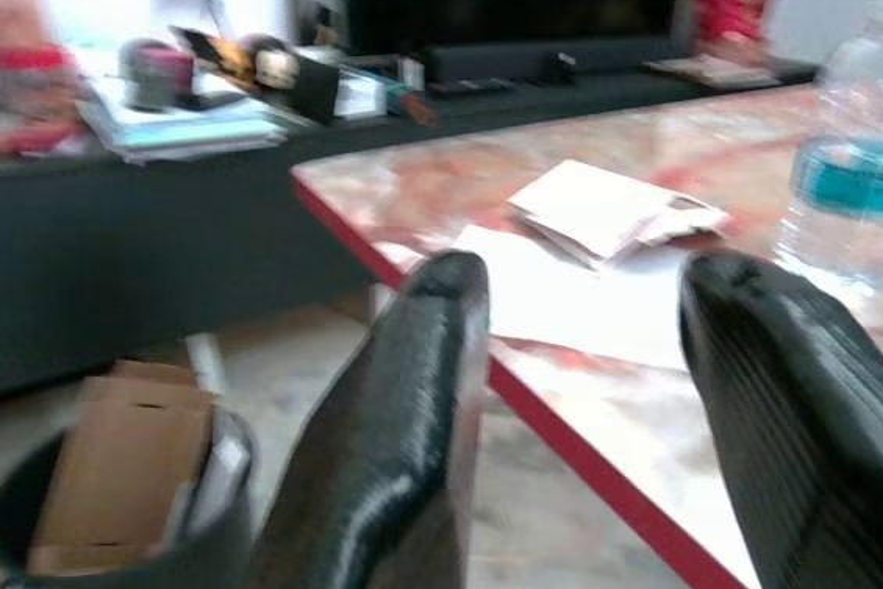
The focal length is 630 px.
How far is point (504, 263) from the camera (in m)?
0.326
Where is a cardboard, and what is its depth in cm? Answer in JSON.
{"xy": [130, 464], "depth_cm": 83.2}
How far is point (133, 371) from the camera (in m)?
0.820
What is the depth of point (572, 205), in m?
0.355
